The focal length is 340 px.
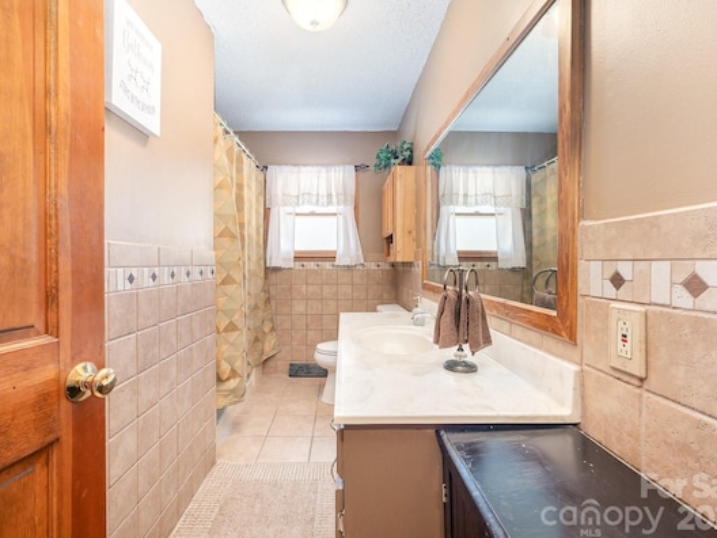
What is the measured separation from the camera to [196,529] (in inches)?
56.8

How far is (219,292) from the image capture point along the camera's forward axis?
2.18 m

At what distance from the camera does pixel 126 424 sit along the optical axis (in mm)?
1107

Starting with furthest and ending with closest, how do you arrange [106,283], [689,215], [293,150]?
[293,150] → [106,283] → [689,215]

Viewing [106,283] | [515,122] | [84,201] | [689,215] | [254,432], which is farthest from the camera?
[254,432]

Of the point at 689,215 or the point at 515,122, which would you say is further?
the point at 515,122

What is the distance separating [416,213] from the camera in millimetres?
2543

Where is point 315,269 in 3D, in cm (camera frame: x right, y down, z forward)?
(-44, 0, 344)

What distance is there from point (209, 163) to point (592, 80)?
173 cm

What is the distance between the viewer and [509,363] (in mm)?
1139

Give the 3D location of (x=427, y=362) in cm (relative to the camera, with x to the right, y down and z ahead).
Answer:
(24, 33, 123)

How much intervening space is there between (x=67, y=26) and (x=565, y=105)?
1.07 m

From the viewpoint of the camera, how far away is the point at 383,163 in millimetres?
2863

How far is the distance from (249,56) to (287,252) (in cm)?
169

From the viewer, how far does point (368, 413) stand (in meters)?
0.80

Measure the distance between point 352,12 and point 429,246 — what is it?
1.37m

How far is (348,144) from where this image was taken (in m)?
3.44

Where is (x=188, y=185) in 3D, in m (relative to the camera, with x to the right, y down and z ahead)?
(-0.81, -0.40, 1.59)

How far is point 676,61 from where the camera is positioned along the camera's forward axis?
1.92ft

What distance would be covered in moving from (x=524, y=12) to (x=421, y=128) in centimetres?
137

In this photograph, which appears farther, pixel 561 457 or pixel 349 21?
pixel 349 21

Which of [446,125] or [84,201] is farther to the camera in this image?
[446,125]

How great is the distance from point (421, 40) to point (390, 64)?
0.98 ft
